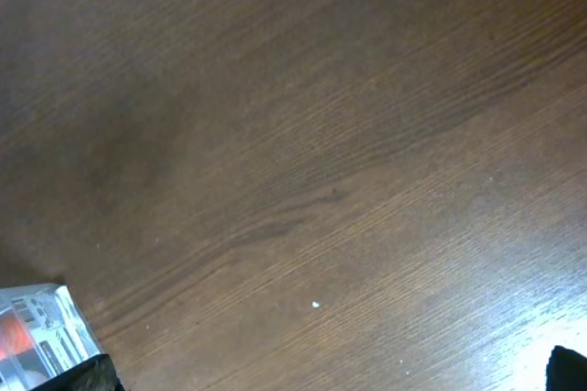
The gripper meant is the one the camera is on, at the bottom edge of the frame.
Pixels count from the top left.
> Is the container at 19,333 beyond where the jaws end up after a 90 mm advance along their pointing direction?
Yes.
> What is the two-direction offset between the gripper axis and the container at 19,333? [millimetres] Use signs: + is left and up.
180, -91
